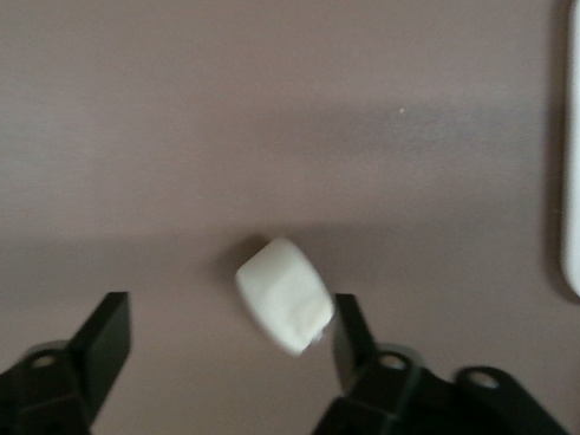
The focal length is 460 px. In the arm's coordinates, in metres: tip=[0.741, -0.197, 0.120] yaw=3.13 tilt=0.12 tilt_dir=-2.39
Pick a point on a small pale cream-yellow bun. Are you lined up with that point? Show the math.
Small pale cream-yellow bun: at (286, 294)
Going straight down, the gripper lands at: (226, 258)
Offset right in the picture ≈ 0.032 m
Offset up in the picture ≈ -0.016 m
Picture right, in the arm's axes = (cos(yaw), sin(yaw)) = (cos(3.13), sin(3.13)) = (-1.000, 0.012)
Picture up, in the arm's axes = (-sin(yaw), cos(yaw)) = (-0.012, -1.000)
Move = offset right × picture right + offset up × picture up = 0.032 × (-1.000, 0.012) + (-0.016) × (-0.012, -1.000) = (-0.032, 0.016) m
Goal = tip + move = (0.741, -0.197) + (-0.032, 0.016) = (0.709, -0.181) m
Length of the move = √((-0.032)² + 0.016²) = 0.036 m
Lined up (within 0.02 m)? 0.036 ≥ 0.02, so no
